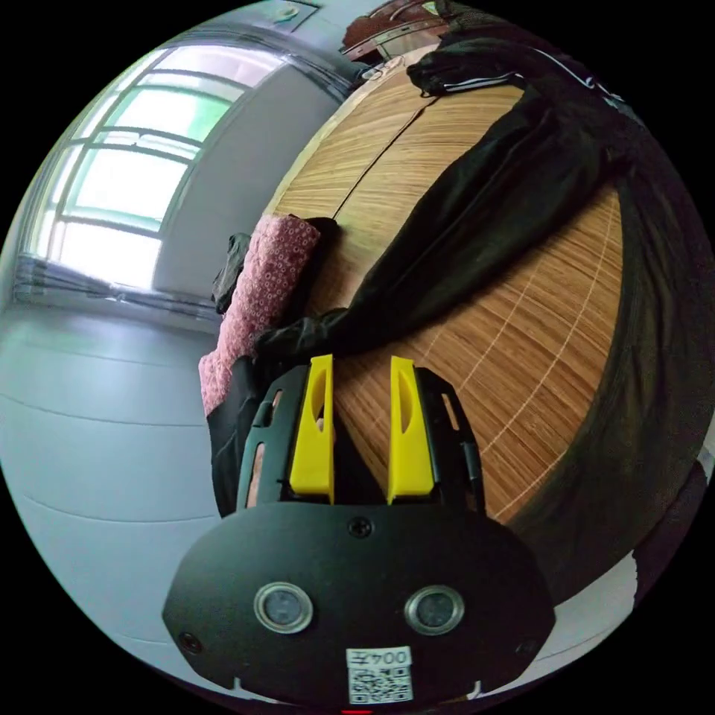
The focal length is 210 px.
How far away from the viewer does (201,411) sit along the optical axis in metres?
1.19

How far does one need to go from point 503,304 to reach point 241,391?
408 millimetres

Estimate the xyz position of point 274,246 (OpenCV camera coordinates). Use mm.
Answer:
(-185, -255, 390)

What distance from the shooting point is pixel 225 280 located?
78.1 cm

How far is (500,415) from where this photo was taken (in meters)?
0.20

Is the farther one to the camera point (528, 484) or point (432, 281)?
point (432, 281)

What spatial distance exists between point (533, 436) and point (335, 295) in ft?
1.35

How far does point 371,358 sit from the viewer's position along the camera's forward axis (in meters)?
0.34

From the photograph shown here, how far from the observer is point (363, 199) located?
0.40 metres

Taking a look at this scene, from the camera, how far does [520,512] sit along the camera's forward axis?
162 millimetres

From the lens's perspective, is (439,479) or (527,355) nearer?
(439,479)

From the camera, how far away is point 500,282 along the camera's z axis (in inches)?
8.48

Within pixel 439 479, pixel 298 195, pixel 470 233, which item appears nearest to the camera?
pixel 439 479

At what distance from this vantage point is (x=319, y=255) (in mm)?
441

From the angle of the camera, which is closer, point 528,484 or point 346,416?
point 528,484

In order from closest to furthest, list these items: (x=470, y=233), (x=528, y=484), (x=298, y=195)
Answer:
(x=528, y=484)
(x=470, y=233)
(x=298, y=195)

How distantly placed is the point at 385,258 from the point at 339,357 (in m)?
0.19

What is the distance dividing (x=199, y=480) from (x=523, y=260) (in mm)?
1422

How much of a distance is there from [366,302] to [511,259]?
0.687 feet

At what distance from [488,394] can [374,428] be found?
179 mm

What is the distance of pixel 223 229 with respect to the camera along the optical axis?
4.808 ft

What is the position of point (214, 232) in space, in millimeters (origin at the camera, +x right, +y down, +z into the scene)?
(-1354, -1228, 1433)

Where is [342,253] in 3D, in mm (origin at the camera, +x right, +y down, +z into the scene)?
(-39, -243, 422)
